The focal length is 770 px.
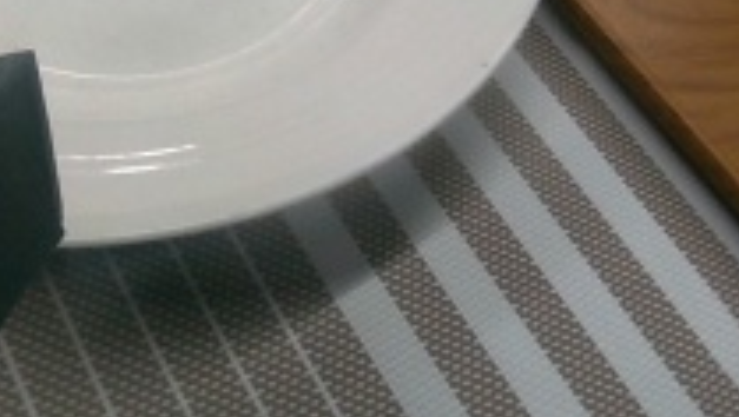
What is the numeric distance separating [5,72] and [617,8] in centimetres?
17.8

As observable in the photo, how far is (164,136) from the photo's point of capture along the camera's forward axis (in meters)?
0.15

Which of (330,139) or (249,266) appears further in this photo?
(249,266)

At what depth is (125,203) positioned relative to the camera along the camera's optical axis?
5.44 inches

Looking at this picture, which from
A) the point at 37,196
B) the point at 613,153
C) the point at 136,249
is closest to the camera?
the point at 37,196

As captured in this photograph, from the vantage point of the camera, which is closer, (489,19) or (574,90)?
(489,19)

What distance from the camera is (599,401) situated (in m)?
0.17

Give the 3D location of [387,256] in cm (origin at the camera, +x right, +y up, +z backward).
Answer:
(0.4, -1.1, -17.6)

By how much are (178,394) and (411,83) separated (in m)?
0.08

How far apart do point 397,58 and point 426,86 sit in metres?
0.01

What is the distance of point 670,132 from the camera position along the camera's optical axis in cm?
19.6

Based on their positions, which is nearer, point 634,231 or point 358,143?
point 358,143

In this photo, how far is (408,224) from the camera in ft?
0.59

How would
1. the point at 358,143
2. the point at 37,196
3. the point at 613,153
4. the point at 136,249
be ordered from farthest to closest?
the point at 613,153, the point at 136,249, the point at 358,143, the point at 37,196

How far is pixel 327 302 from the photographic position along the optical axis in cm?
17.0

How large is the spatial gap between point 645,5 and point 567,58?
3.1 cm

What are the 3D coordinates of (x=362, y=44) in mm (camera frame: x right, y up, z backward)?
(-1, 36, -165)

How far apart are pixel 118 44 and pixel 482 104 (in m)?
0.09

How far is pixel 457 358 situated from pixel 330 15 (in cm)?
8.8

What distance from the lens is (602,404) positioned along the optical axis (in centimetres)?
16.8

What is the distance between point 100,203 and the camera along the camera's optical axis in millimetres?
138

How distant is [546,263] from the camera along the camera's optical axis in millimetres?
180

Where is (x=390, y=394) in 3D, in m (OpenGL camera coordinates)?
(0.005, -0.038, -0.164)
